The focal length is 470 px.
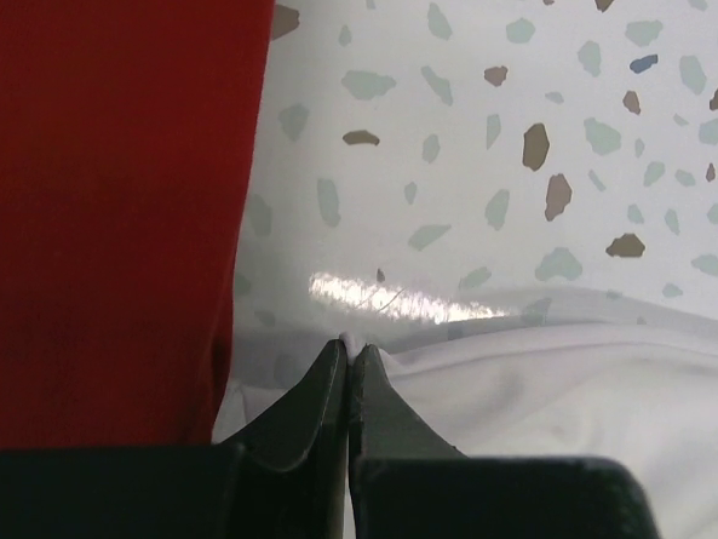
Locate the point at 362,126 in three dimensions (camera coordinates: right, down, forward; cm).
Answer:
(0.2, -5.5, 18.4)

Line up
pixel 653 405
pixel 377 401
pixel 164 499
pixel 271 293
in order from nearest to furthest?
pixel 164 499, pixel 377 401, pixel 271 293, pixel 653 405

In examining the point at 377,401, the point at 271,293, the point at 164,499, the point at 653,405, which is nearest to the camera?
the point at 164,499

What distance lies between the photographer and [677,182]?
209 millimetres

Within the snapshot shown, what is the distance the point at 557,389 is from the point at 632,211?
3.39 inches

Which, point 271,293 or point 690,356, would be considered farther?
point 690,356

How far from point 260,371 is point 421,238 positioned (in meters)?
0.079

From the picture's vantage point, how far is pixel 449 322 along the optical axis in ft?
0.612

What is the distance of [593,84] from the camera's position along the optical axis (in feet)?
0.667

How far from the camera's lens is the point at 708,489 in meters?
0.199

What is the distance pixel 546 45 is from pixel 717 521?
22.5cm

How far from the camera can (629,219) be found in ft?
0.666

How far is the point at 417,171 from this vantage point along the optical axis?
0.614 ft

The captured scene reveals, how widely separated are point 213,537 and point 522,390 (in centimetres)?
17.6

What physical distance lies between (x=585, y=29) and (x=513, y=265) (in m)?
0.111

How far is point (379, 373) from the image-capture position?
113mm

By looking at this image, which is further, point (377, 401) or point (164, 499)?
point (377, 401)

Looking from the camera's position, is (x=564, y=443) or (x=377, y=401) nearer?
(x=377, y=401)

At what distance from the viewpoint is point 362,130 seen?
0.184m

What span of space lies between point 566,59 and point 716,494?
20.3 cm

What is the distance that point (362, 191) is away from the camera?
18.3 centimetres

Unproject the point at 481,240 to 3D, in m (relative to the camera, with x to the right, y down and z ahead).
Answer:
(0.050, -0.012, 0.190)

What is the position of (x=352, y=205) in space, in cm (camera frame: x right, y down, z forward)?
(-0.2, -2.5, 18.2)
